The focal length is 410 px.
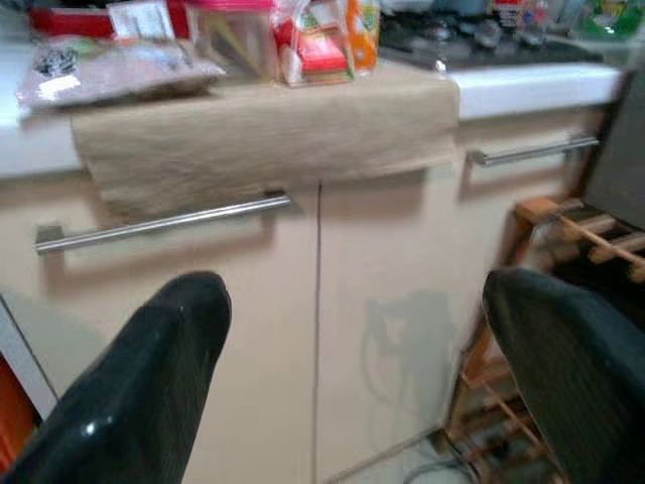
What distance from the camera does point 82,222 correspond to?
30.5 cm

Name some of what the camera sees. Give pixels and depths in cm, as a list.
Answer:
- beige cloth [262,126]: 30.0 cm

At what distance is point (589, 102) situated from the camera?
46.5cm

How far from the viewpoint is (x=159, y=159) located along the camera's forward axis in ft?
0.940

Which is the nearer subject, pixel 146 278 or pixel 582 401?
pixel 582 401

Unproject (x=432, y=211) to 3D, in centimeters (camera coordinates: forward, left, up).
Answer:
(47.7, -12.7, 3.7)

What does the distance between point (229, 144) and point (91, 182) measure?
3.98 inches

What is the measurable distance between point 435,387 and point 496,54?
572mm

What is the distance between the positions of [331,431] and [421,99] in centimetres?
55.1

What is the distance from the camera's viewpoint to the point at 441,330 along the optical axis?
0.638 m

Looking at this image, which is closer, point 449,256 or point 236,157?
point 236,157

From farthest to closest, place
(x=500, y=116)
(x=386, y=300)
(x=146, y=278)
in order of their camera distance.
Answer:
1. (x=386, y=300)
2. (x=500, y=116)
3. (x=146, y=278)

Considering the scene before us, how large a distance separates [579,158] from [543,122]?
0.352 feet

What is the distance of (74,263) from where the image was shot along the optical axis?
0.324 metres

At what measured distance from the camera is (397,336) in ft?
1.950

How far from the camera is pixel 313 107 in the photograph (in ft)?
1.013

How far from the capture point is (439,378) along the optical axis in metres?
0.748

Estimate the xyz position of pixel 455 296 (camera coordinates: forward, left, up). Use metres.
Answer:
(0.594, -0.190, -0.077)
